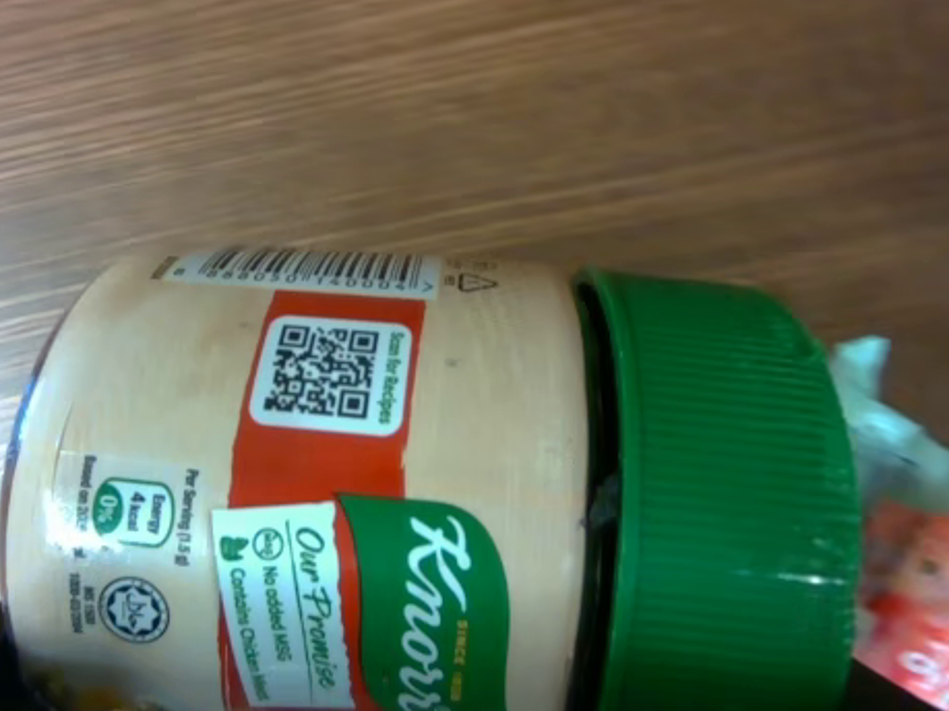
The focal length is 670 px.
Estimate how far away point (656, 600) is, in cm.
6.0
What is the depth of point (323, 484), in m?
0.062
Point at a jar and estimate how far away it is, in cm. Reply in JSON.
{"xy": [424, 492], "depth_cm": 6.1}
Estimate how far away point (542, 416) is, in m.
0.064
